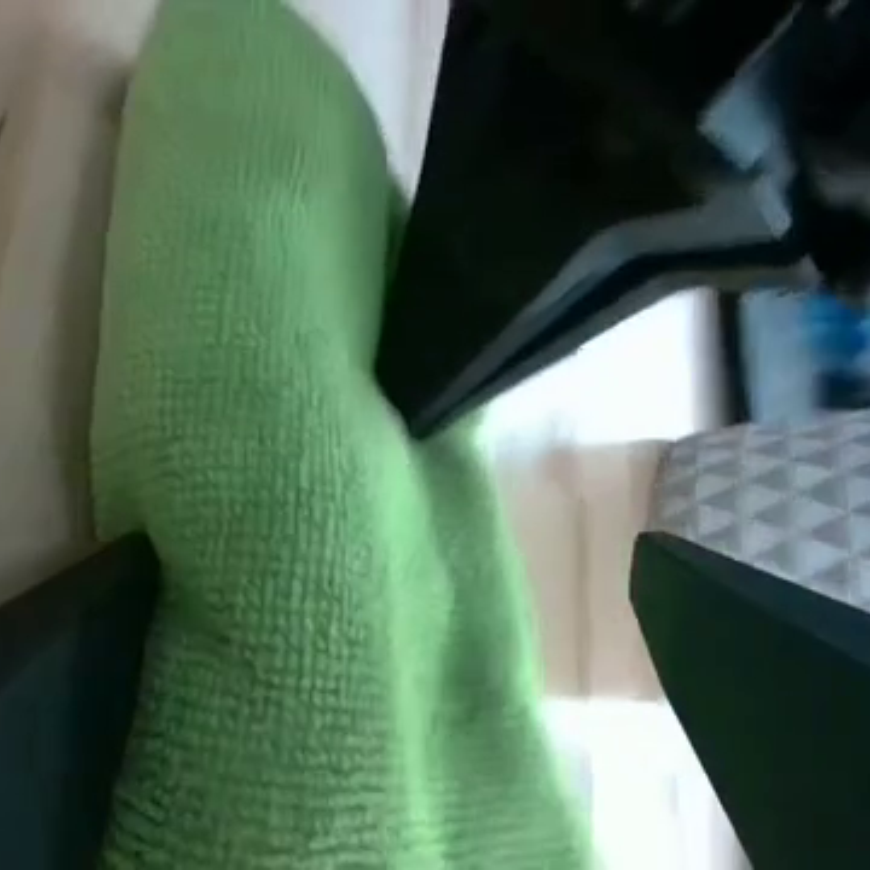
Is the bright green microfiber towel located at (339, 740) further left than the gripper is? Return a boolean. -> true
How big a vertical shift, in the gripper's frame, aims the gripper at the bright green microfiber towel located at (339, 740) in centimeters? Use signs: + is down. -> 1.0
